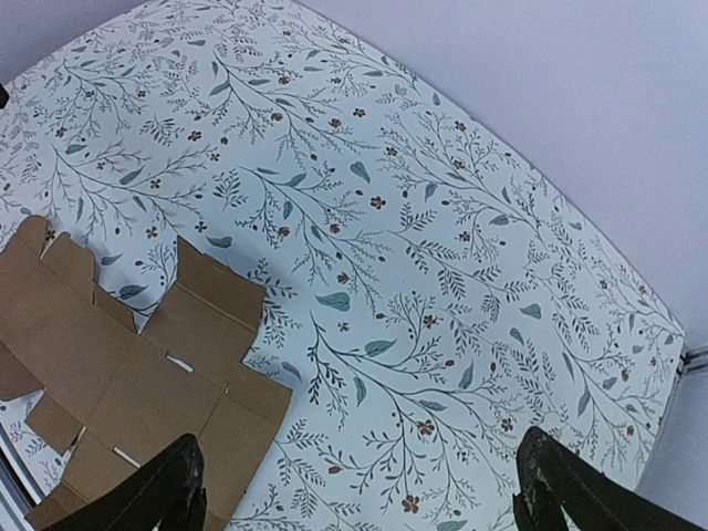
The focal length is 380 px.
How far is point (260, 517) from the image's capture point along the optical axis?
27.0 centimetres

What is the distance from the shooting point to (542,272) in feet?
1.39

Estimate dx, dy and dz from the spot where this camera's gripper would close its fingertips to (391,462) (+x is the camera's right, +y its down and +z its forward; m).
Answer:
(0.031, 0.130, 0.218)

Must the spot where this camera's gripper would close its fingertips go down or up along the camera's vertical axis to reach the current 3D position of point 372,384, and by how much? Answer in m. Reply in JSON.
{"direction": "down", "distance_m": 0.060}

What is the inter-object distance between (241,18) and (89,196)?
39.5cm

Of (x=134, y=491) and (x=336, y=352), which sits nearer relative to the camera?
(x=134, y=491)

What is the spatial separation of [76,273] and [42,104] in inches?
12.64

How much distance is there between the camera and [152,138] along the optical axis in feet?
1.32

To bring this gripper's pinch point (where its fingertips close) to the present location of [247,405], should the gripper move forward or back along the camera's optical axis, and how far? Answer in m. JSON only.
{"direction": "forward", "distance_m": 0.211}

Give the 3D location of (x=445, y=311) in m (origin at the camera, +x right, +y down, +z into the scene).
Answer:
(0.092, 0.050, 0.381)

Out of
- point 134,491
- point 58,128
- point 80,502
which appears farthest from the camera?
point 58,128

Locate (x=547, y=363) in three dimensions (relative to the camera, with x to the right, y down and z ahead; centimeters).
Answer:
(21.5, 11.3, 37.7)

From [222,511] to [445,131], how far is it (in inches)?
20.21

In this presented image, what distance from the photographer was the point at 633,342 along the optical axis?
16.24 inches

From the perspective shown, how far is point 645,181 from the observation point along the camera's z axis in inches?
15.01

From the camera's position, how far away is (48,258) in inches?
12.42

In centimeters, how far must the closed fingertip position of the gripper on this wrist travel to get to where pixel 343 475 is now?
24.7

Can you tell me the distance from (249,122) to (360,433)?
1.226 feet

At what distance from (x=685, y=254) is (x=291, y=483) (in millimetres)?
563

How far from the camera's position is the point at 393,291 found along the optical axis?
1.244 ft

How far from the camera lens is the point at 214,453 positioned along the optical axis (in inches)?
11.17

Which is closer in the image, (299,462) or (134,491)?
(134,491)

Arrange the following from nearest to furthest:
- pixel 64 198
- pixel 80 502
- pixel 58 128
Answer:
pixel 80 502, pixel 64 198, pixel 58 128

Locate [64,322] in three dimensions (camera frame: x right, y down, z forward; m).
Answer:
(-0.292, 0.060, 0.298)

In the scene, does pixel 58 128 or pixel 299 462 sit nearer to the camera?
pixel 299 462

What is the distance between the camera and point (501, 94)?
46.4 centimetres

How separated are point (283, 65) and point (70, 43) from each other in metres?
0.41
